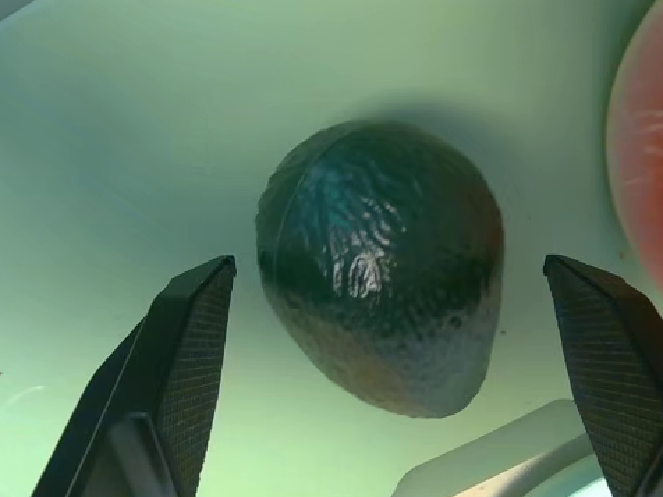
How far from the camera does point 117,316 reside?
15.8cm

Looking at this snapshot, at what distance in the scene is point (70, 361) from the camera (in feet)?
0.526

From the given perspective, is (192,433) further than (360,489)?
No

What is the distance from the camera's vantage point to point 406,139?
0.364ft

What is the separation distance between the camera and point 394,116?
147 millimetres

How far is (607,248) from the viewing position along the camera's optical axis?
171 mm

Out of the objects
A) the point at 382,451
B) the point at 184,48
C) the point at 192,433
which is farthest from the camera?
the point at 382,451

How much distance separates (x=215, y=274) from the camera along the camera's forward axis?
110mm

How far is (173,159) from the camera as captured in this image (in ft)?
0.467

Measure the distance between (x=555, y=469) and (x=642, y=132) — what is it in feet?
0.380

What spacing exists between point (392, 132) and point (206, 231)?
6.5cm

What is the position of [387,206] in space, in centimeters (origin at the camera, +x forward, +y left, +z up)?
(10.6, -1.1, 0.8)

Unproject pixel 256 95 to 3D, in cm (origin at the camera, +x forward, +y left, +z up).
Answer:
(13.8, 1.9, 3.9)

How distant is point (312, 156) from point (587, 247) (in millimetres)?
102

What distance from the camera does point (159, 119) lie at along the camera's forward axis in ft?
0.450

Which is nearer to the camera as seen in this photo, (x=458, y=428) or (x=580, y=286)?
(x=580, y=286)

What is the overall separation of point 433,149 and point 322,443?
0.111 meters

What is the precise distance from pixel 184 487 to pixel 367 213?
0.057 metres

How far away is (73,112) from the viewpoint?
13.4 cm

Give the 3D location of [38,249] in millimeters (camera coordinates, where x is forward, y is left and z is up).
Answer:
(147, 78, 0)

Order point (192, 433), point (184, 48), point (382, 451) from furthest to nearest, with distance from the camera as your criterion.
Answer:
1. point (382, 451)
2. point (184, 48)
3. point (192, 433)

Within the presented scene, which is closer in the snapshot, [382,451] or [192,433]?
[192,433]

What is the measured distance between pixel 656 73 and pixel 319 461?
154 mm
